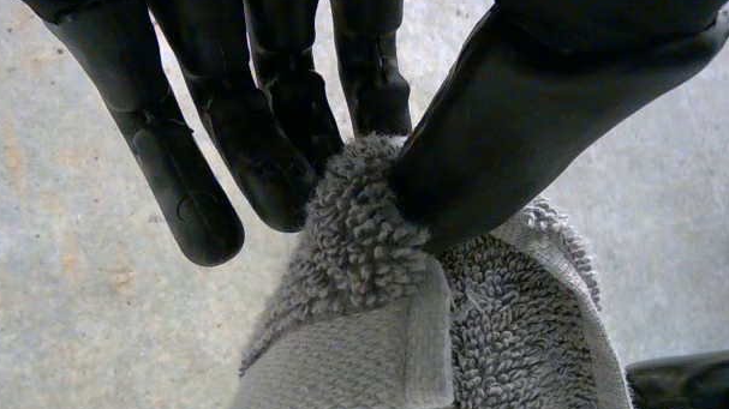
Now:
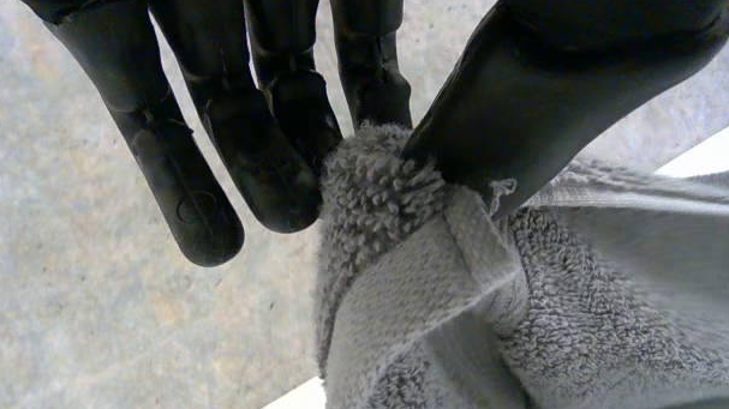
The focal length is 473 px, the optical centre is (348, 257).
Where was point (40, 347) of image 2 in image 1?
out of view
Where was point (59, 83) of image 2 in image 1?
[78, 286]
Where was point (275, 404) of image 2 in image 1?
out of view
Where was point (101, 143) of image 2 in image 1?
[96, 337]
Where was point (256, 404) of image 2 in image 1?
out of view
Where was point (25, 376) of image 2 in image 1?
out of view
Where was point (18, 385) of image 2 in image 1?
out of view
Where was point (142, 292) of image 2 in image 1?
out of view
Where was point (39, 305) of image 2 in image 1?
out of view
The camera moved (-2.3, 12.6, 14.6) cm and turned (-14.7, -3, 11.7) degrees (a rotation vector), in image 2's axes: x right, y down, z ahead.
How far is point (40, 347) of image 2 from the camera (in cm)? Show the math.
Same point in image 1: out of view, so can't triangulate
Estimated depth ≈ 47.0 cm
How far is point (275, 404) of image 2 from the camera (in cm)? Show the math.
Same point in image 1: out of view, so can't triangulate
Estimated depth ≈ 53.4 cm
